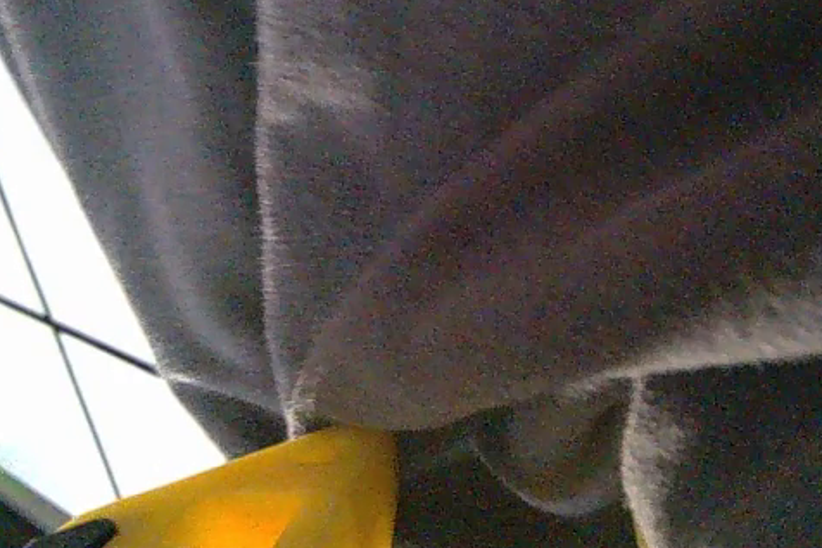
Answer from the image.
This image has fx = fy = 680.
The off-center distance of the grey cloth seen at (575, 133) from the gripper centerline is 0.006 meters right.
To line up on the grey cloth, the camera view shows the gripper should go up.
